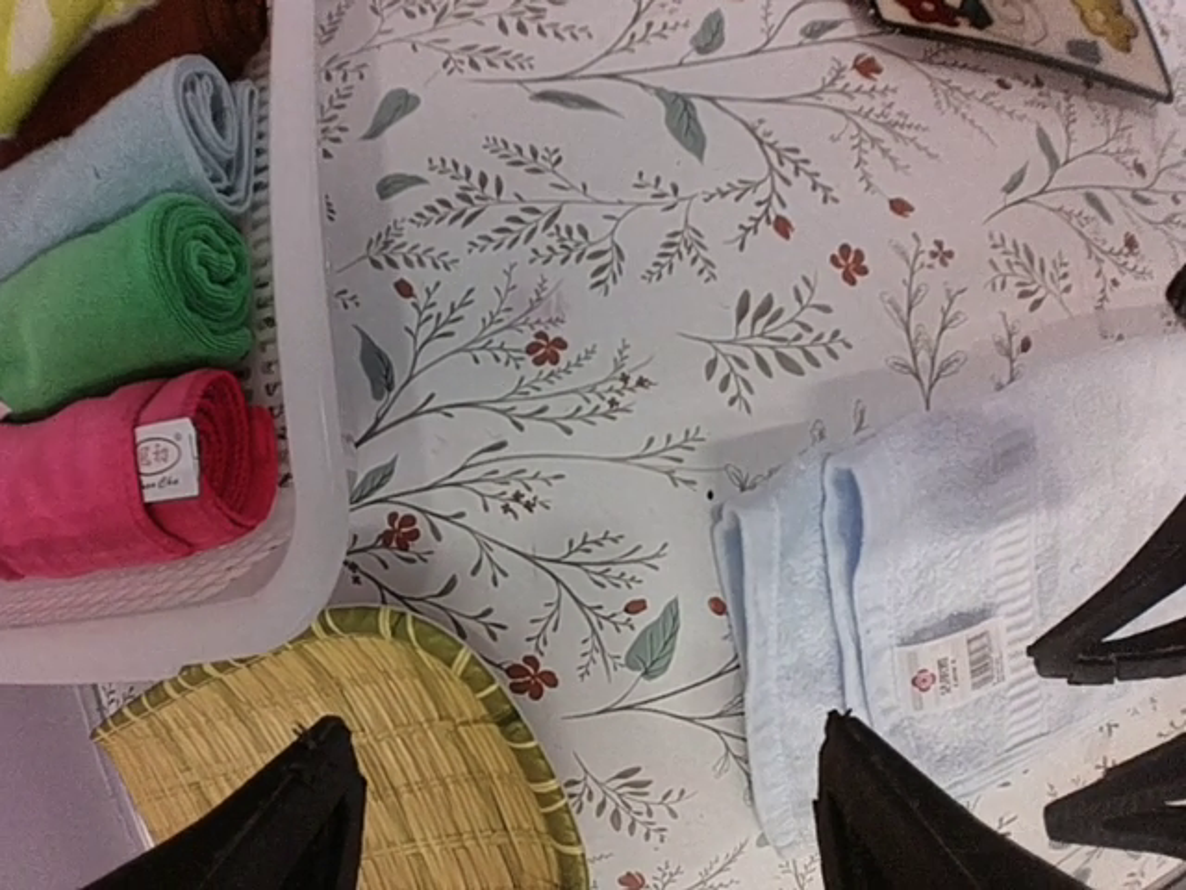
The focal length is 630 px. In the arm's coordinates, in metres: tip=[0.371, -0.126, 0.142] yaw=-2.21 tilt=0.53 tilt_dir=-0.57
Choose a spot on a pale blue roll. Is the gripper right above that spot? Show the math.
Pale blue roll: pixel (178, 134)
Where the gripper would land: (605, 603)
Offset right in the picture ≈ -0.158 m
Offset up in the picture ≈ 0.174 m
Picture right, in the arm's axes = (cos(yaw), sin(yaw)) = (cos(-2.21), sin(-2.21)) = (-0.597, -0.803)
Picture up, in the arm's axes = (-sin(yaw), cos(yaw)) = (0.803, -0.597)
Move = offset right · picture right + offset up · picture up = -0.158 · (-0.597, -0.803) + 0.174 · (0.803, -0.597) = (0.234, 0.023) m
Goal = tip + move = (0.371, -0.126) + (0.234, 0.023) = (0.605, -0.103) m
Length of the move = √(0.234² + 0.023²) = 0.235 m
Lined up (within 0.02 m)? 0.235 ≥ 0.02, so no
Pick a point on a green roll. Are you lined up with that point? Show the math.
Green roll: pixel (141, 297)
Where the gripper would land: (605, 603)
Offset right in the picture ≈ -0.151 m
Offset up in the picture ≈ 0.104 m
Picture right, in the arm's axes = (cos(yaw), sin(yaw)) = (cos(-2.21), sin(-2.21)) = (-0.597, -0.803)
Picture up, in the arm's axes = (-sin(yaw), cos(yaw)) = (0.803, -0.597)
Move = offset right · picture right + offset up · picture up = -0.151 · (-0.597, -0.803) + 0.104 · (0.803, -0.597) = (0.174, 0.059) m
Goal = tip + move = (0.371, -0.126) + (0.174, 0.059) = (0.545, -0.067) m
Length of the move = √(0.174² + 0.059²) = 0.184 m
Lined up (within 0.02 m)? 0.184 ≥ 0.02, so no
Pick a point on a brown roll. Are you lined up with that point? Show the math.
Brown roll: pixel (225, 32)
Where the gripper would land: (605, 603)
Offset right in the picture ≈ -0.164 m
Offset up in the picture ≈ 0.241 m
Picture right, in the arm's axes = (cos(yaw), sin(yaw)) = (cos(-2.21), sin(-2.21)) = (-0.597, -0.803)
Picture up, in the arm's axes = (-sin(yaw), cos(yaw)) = (0.803, -0.597)
Move = offset right · picture right + offset up · picture up = -0.164 · (-0.597, -0.803) + 0.241 · (0.803, -0.597) = (0.291, -0.012) m
Goal = tip + move = (0.371, -0.126) + (0.291, -0.012) = (0.662, -0.138) m
Length of the move = √(0.291² + (-0.012)²) = 0.291 m
Lined up (within 0.02 m)? 0.291 ≥ 0.02, so no
